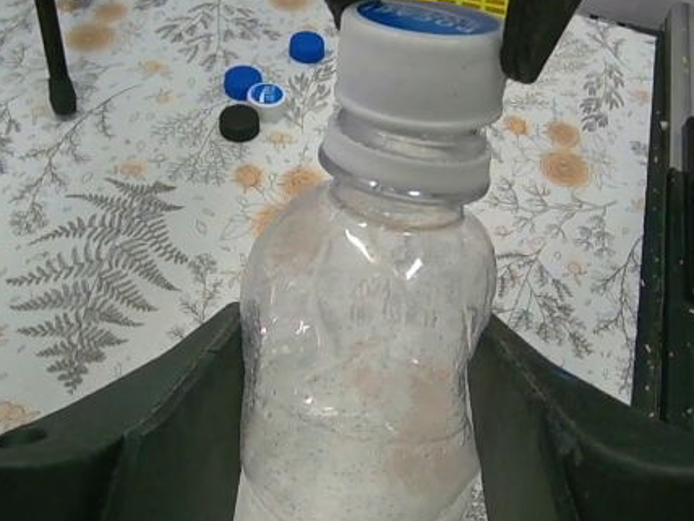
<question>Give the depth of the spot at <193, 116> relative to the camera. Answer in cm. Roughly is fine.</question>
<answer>49 cm</answer>
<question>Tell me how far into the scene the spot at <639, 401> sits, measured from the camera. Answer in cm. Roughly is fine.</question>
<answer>38 cm</answer>
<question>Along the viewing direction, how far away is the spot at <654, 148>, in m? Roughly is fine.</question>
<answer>0.51 m</answer>
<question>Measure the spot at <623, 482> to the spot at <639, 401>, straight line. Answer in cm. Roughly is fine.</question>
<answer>36 cm</answer>
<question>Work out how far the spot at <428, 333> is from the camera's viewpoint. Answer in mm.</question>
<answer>117 mm</answer>
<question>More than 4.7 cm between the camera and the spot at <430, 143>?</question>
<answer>Yes</answer>
